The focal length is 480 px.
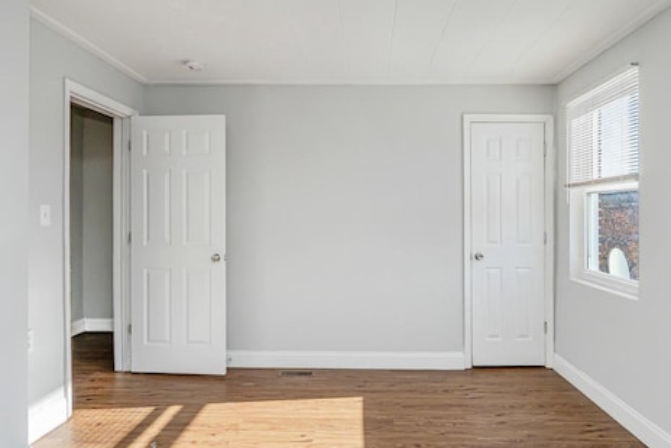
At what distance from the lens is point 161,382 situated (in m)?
3.73

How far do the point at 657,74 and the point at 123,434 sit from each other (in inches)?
143

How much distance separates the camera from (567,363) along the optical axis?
3.64 m

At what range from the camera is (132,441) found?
274 cm

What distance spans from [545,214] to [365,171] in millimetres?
1559

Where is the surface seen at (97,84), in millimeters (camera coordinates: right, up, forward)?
(-1635, 961, 3390)

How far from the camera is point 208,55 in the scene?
3388mm

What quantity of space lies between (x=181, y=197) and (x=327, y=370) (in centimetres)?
184

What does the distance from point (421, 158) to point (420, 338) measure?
1.52m

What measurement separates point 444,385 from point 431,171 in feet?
5.62

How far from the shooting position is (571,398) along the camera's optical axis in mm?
3245

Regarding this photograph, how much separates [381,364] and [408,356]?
0.24 m

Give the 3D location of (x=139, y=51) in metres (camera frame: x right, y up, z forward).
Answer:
(-1.33, 1.17, 3.33)

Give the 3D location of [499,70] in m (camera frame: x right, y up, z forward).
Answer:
(1.27, 1.19, 3.64)

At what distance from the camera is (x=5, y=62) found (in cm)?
225

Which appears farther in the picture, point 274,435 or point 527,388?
point 527,388

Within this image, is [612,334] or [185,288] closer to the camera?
[612,334]

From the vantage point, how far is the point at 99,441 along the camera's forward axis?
9.02 feet

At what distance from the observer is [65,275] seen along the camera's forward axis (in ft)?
10.0

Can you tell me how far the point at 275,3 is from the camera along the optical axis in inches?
99.6

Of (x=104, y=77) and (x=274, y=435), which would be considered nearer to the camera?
(x=274, y=435)

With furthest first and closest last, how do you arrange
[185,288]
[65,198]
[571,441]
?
[185,288] > [65,198] > [571,441]

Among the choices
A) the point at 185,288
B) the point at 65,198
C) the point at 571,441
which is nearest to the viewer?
the point at 571,441
